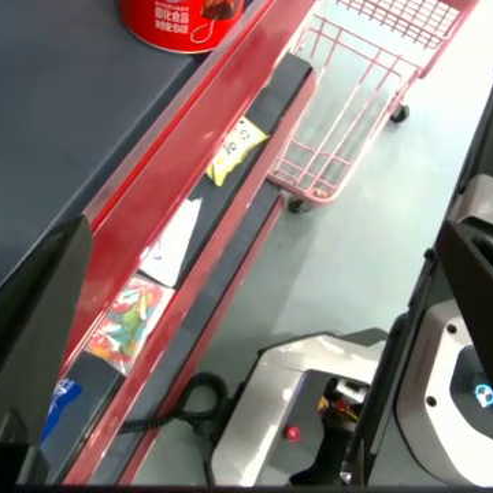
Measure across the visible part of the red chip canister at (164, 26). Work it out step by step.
Physical span ≈ 5.5 cm
Opposite edges: (126, 26), (232, 26)
Apparent span = 232 - 126 = 106 px
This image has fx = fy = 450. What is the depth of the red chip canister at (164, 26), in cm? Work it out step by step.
Depth = focal length * physical span / apparent span = 450 * 5.5 / 106 = 23.3 cm
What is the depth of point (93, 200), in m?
0.19
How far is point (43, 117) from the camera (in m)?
0.20
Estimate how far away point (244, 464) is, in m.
0.81
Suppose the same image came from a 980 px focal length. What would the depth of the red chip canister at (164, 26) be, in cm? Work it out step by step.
Depth = focal length * physical span / apparent span = 980 * 5.5 / 106 = 50.8 cm
